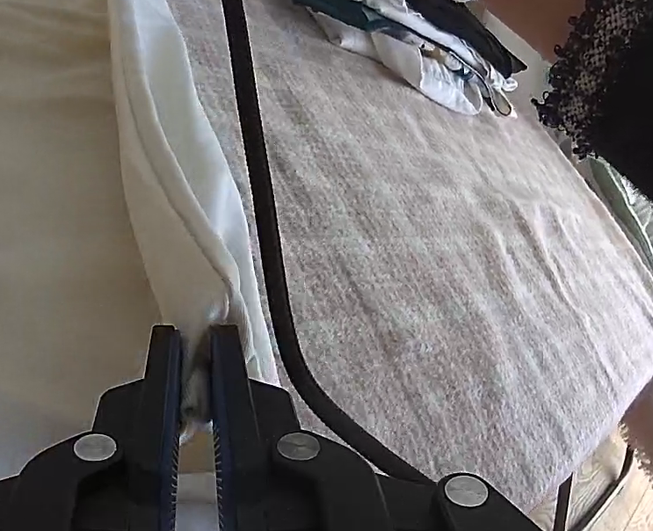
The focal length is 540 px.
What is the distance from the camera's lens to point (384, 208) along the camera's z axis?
0.286 m

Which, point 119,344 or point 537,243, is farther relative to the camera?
point 537,243

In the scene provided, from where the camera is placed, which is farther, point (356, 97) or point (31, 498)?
point (356, 97)

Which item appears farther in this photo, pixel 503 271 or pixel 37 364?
pixel 503 271

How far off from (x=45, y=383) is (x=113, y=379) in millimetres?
20

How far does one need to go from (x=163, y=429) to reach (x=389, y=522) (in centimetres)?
3.9

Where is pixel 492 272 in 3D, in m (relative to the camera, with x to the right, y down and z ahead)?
(0.102, 0.006, 0.319)

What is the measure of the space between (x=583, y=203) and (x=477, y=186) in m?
0.295

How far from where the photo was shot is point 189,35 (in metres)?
0.287

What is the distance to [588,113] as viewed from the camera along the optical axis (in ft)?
0.585

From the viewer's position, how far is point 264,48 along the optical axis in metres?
0.328

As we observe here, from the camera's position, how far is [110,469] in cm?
7.1

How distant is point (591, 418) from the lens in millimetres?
301

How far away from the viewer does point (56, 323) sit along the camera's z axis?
137 millimetres

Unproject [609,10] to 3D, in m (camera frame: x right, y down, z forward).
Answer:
(0.104, -0.081, 0.155)

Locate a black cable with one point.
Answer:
[250, 110]

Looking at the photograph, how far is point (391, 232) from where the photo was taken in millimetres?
276

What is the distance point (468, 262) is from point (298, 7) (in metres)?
0.266
